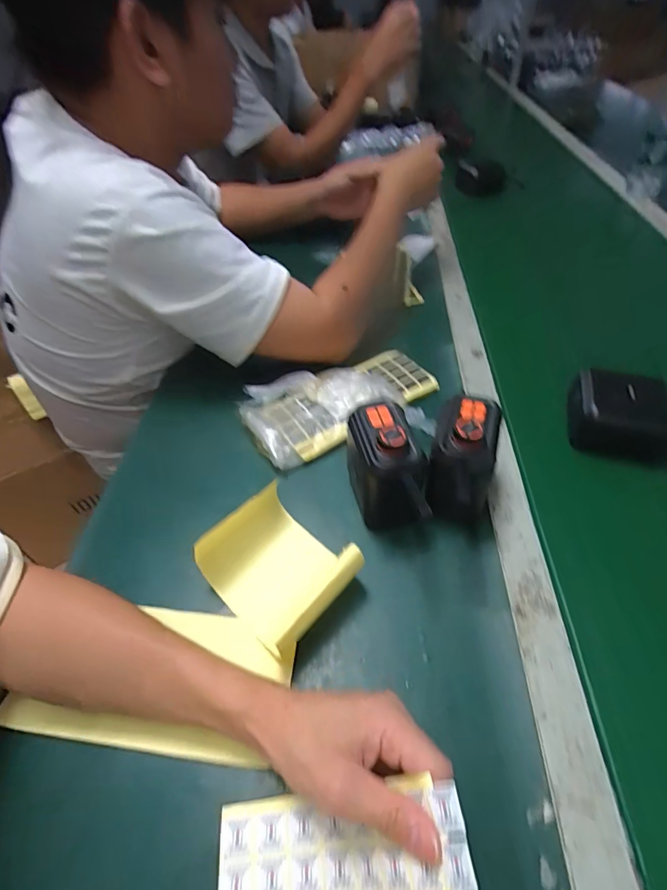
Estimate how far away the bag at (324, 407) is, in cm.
52.4
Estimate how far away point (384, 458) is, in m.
0.372
